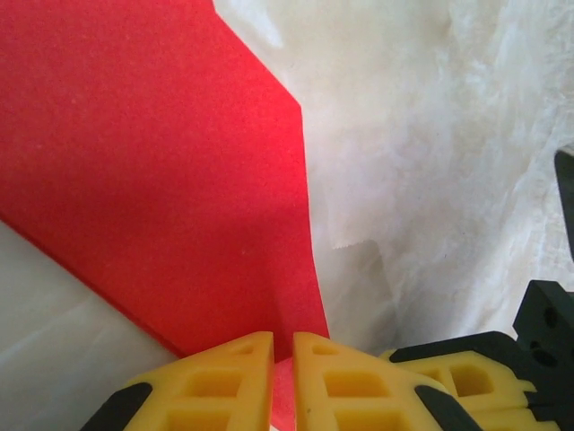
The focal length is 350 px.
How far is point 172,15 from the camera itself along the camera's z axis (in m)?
0.07

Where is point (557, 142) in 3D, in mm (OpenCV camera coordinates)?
(189, -52, 239)

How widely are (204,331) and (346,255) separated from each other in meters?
0.05

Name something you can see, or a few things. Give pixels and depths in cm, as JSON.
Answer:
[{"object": "sheet", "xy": [152, 170], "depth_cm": 6.9}]

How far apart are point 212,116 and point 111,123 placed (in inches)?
0.81

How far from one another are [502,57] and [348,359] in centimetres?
16.7

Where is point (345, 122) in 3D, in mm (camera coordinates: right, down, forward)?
(19, -28, 104)

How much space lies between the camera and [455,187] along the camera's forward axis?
153mm

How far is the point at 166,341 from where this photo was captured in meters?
0.08

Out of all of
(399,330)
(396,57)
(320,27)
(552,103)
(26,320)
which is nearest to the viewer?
(26,320)

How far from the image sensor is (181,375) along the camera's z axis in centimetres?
6.7

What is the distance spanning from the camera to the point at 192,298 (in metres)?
0.08

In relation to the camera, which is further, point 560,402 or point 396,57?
point 396,57

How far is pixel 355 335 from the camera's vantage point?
0.401 ft

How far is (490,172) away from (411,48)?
0.09 metres

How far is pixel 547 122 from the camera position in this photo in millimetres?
219

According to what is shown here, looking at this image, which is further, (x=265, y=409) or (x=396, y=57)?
(x=396, y=57)

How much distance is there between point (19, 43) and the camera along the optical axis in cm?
5.4
